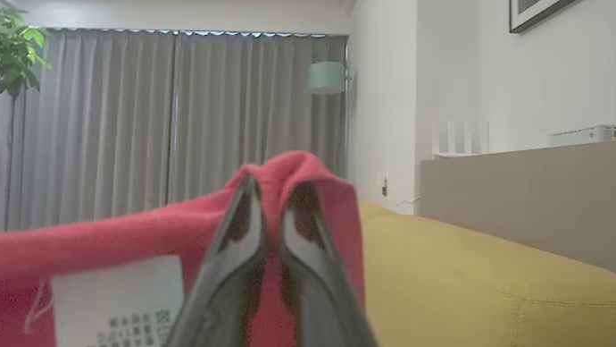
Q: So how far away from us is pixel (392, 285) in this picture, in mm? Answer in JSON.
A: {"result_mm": 1077}
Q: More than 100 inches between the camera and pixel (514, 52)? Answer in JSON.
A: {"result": false}
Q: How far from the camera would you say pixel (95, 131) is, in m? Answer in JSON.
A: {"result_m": 3.701}
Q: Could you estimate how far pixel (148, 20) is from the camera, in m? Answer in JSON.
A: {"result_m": 3.691}
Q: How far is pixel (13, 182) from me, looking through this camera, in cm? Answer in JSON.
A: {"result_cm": 366.5}
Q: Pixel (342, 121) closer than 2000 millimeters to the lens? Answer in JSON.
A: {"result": false}
